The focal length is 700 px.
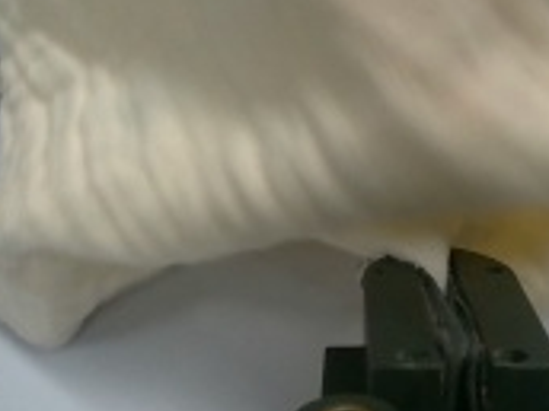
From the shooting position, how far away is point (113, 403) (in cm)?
14.9

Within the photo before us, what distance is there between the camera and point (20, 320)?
157mm

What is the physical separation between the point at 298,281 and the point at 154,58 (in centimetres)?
6.1

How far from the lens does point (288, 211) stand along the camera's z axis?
106 mm

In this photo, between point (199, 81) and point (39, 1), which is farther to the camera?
point (39, 1)

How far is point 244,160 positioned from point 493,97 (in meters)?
0.039

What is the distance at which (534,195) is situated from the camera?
0.097 metres

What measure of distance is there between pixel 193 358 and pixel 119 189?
50 millimetres

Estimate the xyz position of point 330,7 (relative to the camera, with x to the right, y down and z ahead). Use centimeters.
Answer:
(0.8, -2.7, 9.6)

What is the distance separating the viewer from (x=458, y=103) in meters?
0.096

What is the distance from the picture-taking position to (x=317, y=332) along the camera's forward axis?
5.98 inches

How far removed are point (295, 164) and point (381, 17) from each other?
0.024m

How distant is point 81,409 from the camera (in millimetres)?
150

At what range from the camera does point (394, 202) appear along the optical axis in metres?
0.102

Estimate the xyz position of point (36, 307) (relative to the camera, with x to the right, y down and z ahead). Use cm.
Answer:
(-4.9, 2.2, 15.0)

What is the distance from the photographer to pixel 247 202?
0.352 feet

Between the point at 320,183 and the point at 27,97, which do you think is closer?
the point at 320,183

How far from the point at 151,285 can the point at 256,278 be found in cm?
2.5

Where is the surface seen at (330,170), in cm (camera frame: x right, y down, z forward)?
(0.8, -0.5, 10.2)

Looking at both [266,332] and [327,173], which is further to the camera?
[266,332]
